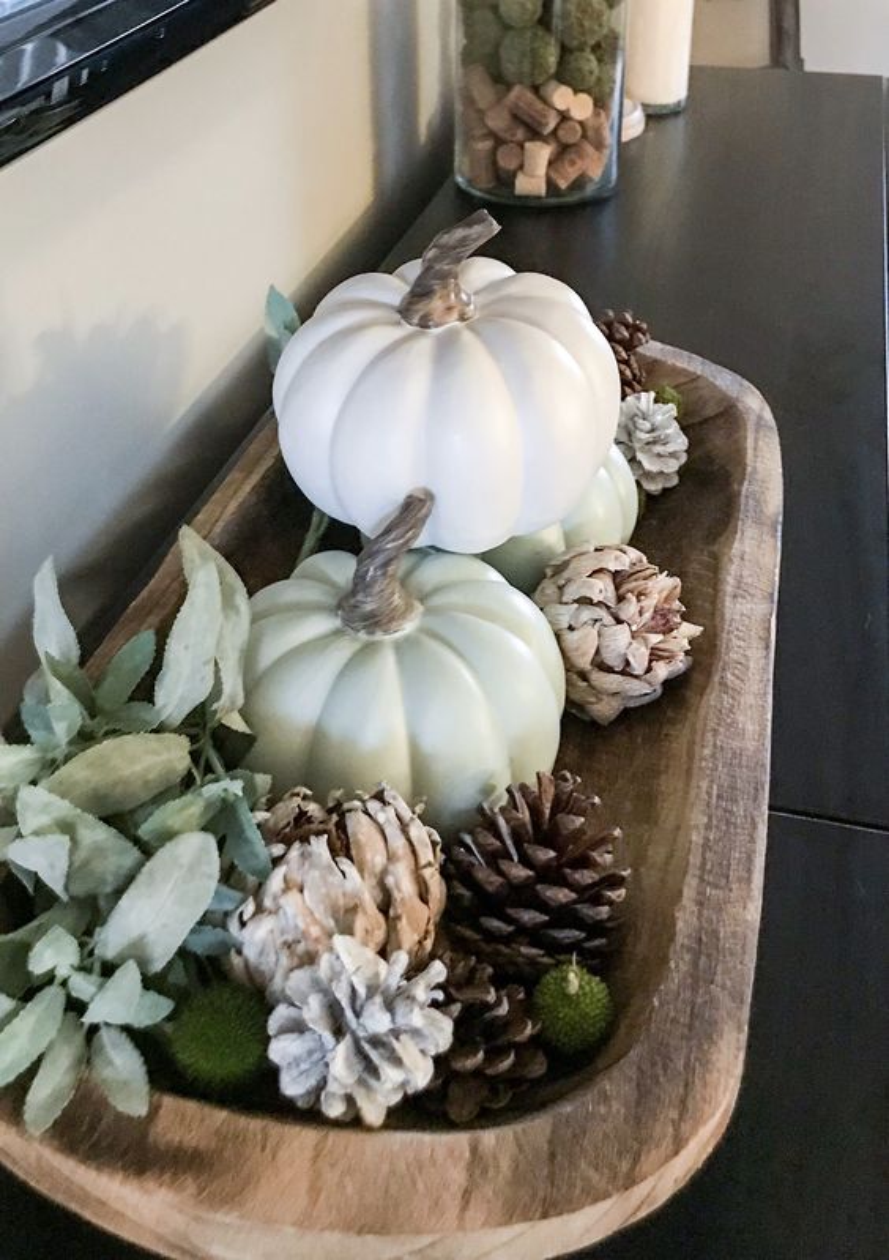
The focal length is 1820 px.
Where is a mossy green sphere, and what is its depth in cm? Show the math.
Pixel: (221, 1036)
Opposite edges: (202, 1088), (238, 984)
Apparent span = √((238 - 202)² + (1088 - 984)²) = 110 px
Physical span ≈ 4.0 cm
Depth = focal length · physical span / apparent span = 1820 · 4.0 / 110 = 66.2 cm
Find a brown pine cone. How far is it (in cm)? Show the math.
Pixel: (538, 880)
Opposite edges: (505, 975), (574, 775)
Apparent span = √((574 - 505)² + (975 - 775)²) = 212 px
Physical span ≈ 8.4 cm
Depth = focal length · physical span / apparent span = 1820 · 8.4 / 212 = 72.1 cm
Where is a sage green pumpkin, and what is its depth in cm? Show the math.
Pixel: (402, 678)
Opposite edges: (248, 653), (563, 704)
Apparent span = √((563 - 248)² + (704 - 653)²) = 319 px
Physical span ≈ 13.4 cm
Depth = focal length · physical span / apparent span = 1820 · 13.4 / 319 = 76.5 cm
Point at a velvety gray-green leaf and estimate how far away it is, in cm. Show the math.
Pixel: (227, 618)
Opposite edges: (186, 525), (240, 707)
Apparent span = √((240 - 186)² + (707 - 525)²) = 190 px
Physical span ≈ 7.4 cm
Depth = focal length · physical span / apparent span = 1820 · 7.4 / 190 = 70.9 cm
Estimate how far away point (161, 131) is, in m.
0.899
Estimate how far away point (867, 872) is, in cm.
80.4
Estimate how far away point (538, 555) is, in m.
0.885
